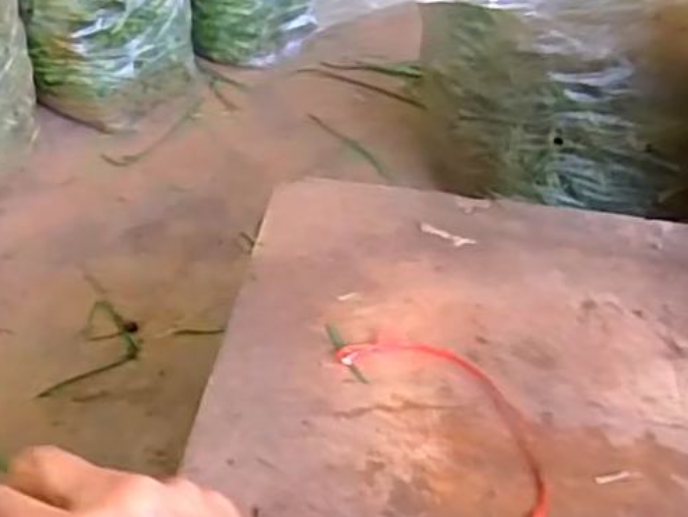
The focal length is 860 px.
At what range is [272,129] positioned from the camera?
4.745 feet

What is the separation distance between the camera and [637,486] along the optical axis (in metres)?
0.550

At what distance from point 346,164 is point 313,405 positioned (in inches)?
33.77

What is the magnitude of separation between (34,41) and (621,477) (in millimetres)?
1088

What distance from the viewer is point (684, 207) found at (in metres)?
1.139

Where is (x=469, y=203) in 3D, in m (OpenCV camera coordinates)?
(0.107, -0.048, 0.764)

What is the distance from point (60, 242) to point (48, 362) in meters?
0.211

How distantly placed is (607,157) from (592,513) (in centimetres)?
69.8

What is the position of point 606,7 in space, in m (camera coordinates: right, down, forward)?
(0.317, -0.307, 1.090)

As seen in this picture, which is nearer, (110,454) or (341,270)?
(341,270)

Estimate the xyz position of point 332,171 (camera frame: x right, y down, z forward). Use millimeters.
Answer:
(-20, -142, 1399)

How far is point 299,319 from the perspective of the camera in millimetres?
637

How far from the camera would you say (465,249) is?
2.329 feet

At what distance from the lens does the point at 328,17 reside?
42.00 inches

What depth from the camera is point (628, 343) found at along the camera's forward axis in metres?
0.642

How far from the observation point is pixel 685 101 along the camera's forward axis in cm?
111.9

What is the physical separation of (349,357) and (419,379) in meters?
0.051

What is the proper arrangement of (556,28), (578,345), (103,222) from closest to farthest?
(578,345) → (556,28) → (103,222)

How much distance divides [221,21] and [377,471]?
114.0 cm

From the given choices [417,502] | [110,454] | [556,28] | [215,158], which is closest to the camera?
[417,502]

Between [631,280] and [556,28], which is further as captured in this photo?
[556,28]

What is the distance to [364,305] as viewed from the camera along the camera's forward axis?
66.4cm

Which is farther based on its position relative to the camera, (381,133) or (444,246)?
(381,133)
